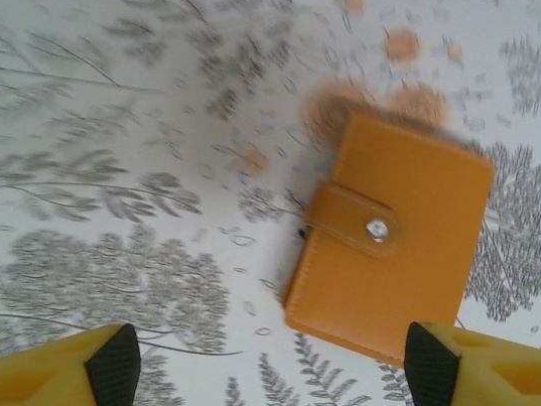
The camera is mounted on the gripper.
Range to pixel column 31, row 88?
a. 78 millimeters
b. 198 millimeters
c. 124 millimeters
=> b
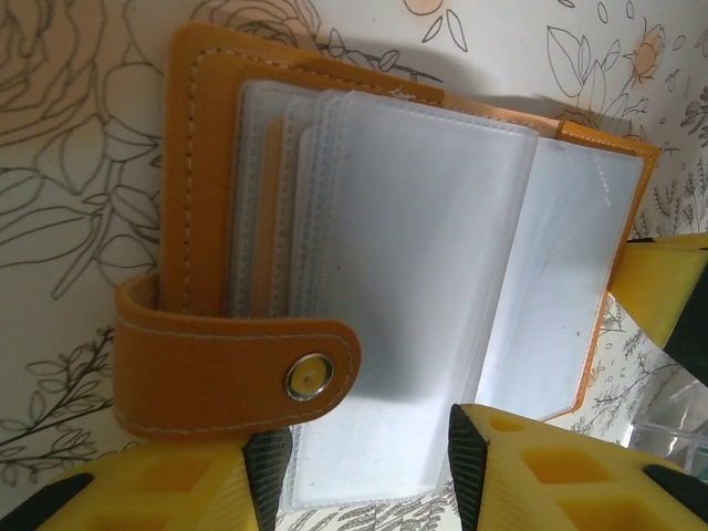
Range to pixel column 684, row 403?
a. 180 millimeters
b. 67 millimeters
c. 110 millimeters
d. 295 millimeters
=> d
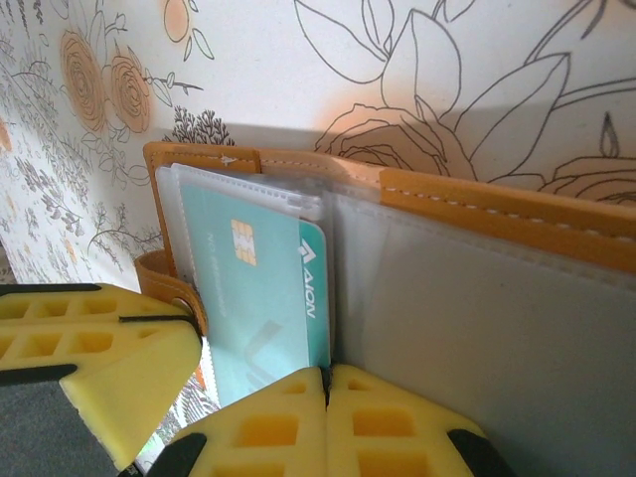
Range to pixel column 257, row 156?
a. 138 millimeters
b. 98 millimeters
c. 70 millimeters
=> b
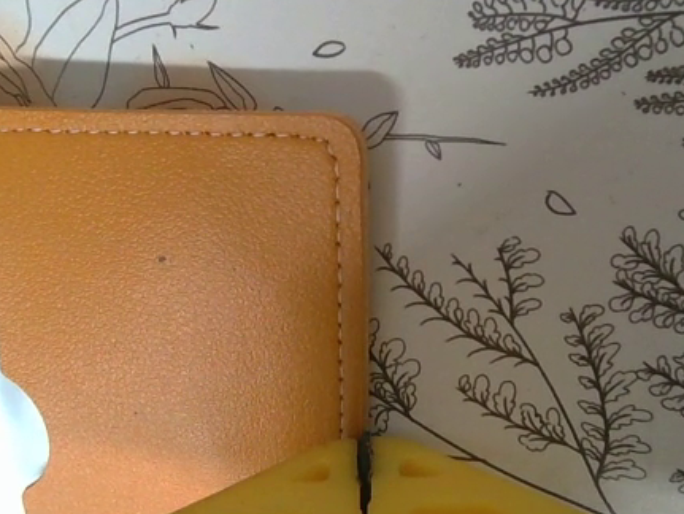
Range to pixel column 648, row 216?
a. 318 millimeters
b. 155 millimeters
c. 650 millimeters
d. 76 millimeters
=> d
